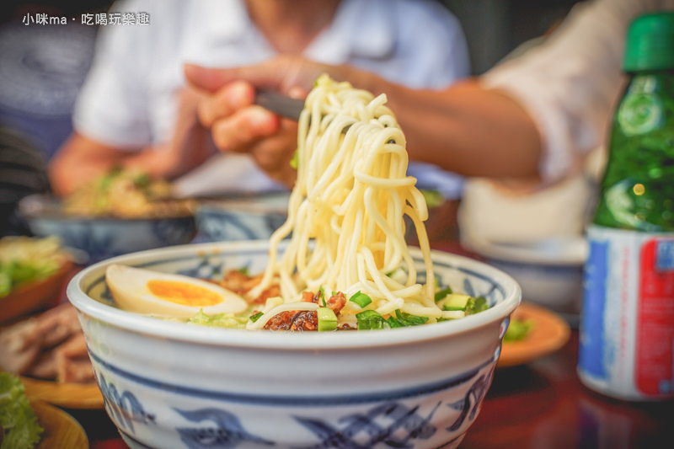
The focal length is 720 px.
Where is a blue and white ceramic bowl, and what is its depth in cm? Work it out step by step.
Location: (105, 230)
Endpoints: (24, 218), (191, 240)
Span in the image = √((191 - 24)² + (240 - 218)²) = 168 px
Physical span ≈ 13.3 cm
Depth = focal length · physical span / span in the image = 720 · 13.3 / 168 = 57.0 cm
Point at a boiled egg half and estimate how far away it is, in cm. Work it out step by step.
Location: (169, 294)
Endpoints: (107, 284), (247, 306)
Span in the image = √((247 - 107)² + (306 - 284)²) = 142 px
Physical span ≈ 6.1 cm
Depth = focal length · physical span / span in the image = 720 · 6.1 / 142 = 30.9 cm
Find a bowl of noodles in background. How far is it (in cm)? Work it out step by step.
Location: (113, 216)
Endpoints: (22, 216), (194, 215)
Span in the image = √((194 - 22)² + (216 - 215)²) = 172 px
Physical span ≈ 14.4 cm
Depth = focal length · physical span / span in the image = 720 · 14.4 / 172 = 60.3 cm
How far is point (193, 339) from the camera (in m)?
0.216
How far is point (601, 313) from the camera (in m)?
0.354
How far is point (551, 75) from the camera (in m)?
0.709
